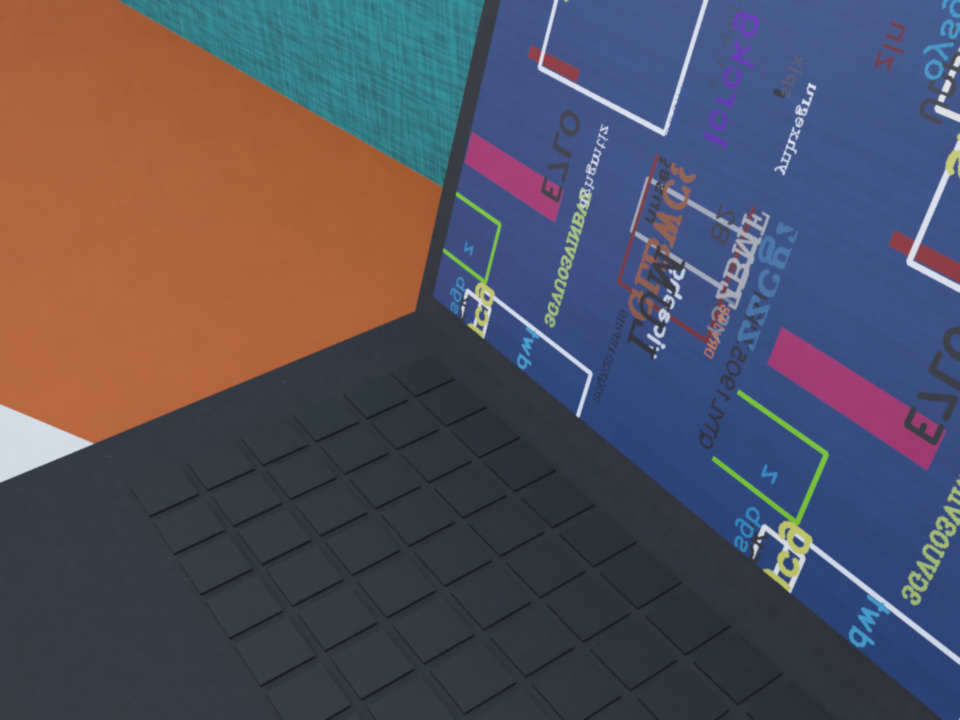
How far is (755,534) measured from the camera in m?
0.31

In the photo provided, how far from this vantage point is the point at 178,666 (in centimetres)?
30.4

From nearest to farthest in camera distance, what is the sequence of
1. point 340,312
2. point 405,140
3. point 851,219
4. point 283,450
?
point 851,219 < point 283,450 < point 340,312 < point 405,140

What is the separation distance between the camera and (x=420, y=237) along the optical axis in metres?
0.50

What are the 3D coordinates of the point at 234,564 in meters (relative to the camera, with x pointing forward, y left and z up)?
(0.331, 0.071, -0.059)

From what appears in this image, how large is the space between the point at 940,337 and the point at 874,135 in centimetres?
5.0

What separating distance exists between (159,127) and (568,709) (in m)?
0.41

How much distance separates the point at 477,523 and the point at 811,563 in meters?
0.10

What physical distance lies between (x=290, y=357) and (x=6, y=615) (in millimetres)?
145

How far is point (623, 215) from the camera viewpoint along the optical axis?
0.34 meters

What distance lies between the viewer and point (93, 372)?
42.7cm

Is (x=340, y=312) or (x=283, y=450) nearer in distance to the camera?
(x=283, y=450)

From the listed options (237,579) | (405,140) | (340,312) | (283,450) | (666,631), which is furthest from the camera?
(405,140)

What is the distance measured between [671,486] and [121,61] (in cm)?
46.4

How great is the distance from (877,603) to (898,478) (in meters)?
0.03

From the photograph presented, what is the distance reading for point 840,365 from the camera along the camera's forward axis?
28.6 centimetres

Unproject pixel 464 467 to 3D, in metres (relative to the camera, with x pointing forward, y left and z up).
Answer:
(0.362, 0.005, -0.034)

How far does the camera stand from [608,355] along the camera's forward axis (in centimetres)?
35.2

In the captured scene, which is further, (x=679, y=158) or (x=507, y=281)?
(x=507, y=281)

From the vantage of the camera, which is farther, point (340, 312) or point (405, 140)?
point (405, 140)

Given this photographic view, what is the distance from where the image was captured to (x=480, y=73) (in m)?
0.39

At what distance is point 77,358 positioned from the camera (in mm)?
434

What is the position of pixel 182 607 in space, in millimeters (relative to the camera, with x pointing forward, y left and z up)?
(320, 83, -69)
